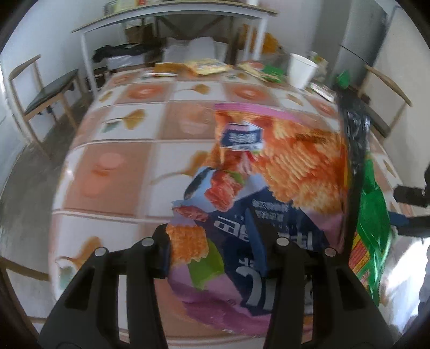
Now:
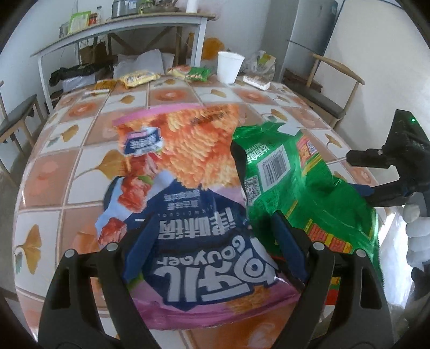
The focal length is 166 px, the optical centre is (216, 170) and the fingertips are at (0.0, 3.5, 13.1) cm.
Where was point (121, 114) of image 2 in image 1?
[198, 106]
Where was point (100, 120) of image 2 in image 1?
[173, 108]
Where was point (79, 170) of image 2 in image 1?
[157, 172]
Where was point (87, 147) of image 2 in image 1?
[163, 142]
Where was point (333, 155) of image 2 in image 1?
[389, 184]
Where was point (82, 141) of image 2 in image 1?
[155, 133]
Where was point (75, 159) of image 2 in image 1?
[148, 154]
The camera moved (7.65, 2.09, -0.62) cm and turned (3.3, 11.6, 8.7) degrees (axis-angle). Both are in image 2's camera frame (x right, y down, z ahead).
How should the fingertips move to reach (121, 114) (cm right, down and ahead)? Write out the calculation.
Match in image 1: (198, 106)
Lens distortion: too large to triangulate
Estimated depth ~ 23.8 cm
Right of the camera ~ -16.3 cm
Down from the camera ~ -9.7 cm
From the fingertips = (right, down, depth) - fingertips = (-16.3, -9.7, 23.8) - (0.0, 3.5, 13.1) = (-16.3, -13.2, 10.7) cm
Is that point where the fingertips would close? no
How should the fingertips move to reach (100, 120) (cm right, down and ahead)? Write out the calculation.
Match in image 1: (173, 108)
Lens distortion: too large to triangulate
Estimated depth ~ 22.2 cm
Right of the camera ~ -19.8 cm
Down from the camera ~ -8.7 cm
From the fingertips = (right, down, depth) - fingertips = (-19.8, -8.7, 22.2) - (0.0, 3.5, 13.1) = (-19.8, -12.2, 9.1) cm
Is that point where the fingertips would close? no
